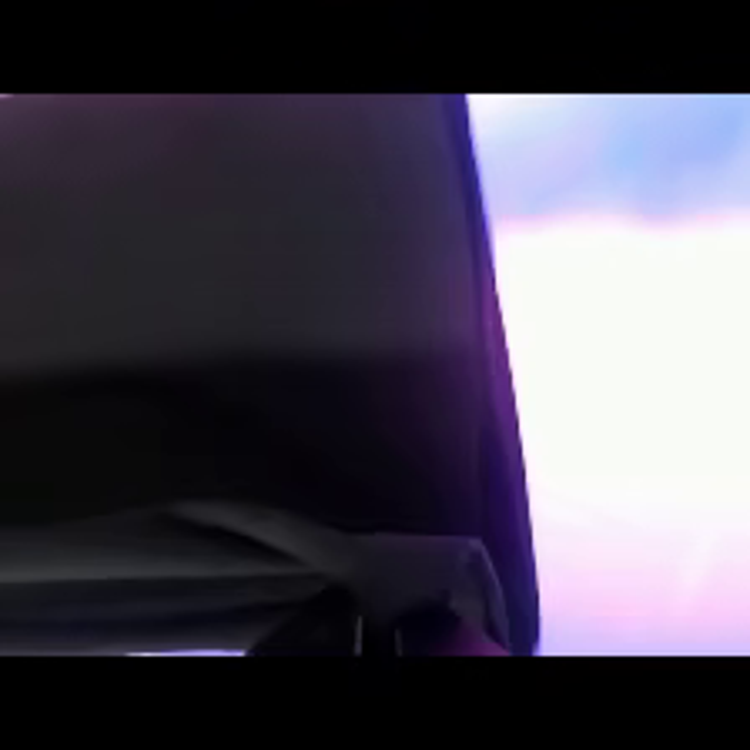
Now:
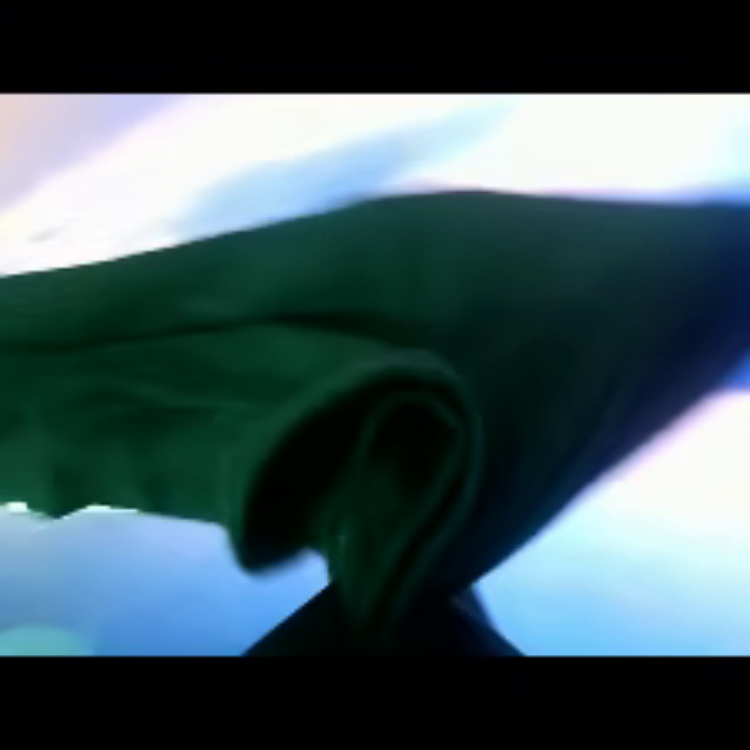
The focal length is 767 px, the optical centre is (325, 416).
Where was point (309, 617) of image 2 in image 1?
on the gripper
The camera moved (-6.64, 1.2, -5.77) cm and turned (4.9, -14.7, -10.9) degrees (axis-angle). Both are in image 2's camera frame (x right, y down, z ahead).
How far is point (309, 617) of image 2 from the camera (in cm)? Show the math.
Match in image 1: it moves with the camera, so can't triangulate
Estimated depth ~ 15.4 cm
